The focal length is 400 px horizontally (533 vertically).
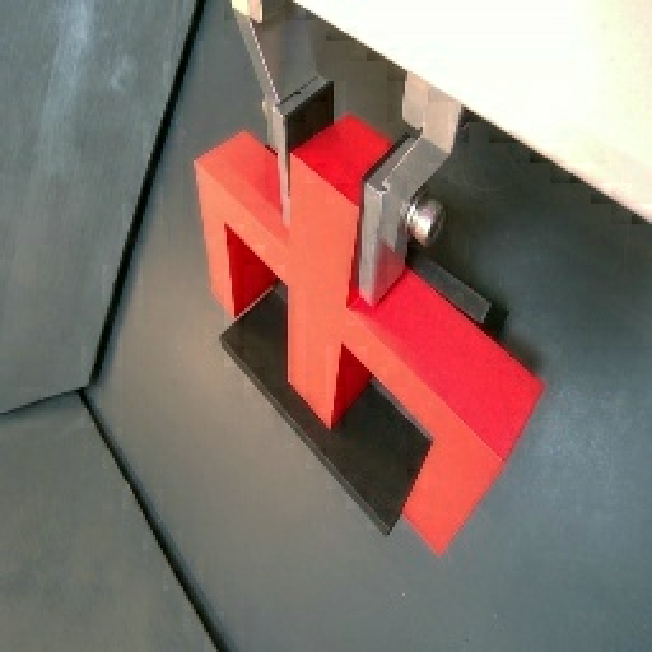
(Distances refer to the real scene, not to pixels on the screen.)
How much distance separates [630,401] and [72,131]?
0.36 m

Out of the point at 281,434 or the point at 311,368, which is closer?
the point at 311,368

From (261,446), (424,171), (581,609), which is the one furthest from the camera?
(261,446)

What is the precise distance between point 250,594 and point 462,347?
20.0 centimetres

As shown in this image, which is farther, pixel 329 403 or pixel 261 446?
pixel 261 446

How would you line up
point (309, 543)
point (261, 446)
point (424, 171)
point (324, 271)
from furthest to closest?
point (261, 446) > point (309, 543) > point (324, 271) > point (424, 171)

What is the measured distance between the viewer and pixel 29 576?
28.7cm

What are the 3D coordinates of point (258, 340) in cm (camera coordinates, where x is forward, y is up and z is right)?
(22.3, -0.6, -3.4)

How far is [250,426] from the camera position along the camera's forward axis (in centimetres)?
26.2

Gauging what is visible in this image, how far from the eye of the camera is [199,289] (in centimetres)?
29.0

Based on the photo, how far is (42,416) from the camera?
0.35 meters

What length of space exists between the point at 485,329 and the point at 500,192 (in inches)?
2.04

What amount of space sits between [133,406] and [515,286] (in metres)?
0.29

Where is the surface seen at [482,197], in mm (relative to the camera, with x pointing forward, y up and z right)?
(189, 46, 78)

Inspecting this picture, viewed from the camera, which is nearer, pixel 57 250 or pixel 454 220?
pixel 454 220

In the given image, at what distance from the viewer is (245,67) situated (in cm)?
27.1

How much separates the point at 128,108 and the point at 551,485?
326 millimetres

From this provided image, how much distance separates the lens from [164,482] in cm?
30.7

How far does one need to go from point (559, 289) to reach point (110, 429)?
346 millimetres

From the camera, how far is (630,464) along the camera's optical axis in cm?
15.7

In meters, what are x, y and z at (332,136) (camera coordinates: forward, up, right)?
(0.137, 0.049, 0.005)

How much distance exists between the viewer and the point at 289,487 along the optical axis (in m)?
0.24

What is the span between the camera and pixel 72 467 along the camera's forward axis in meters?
0.33
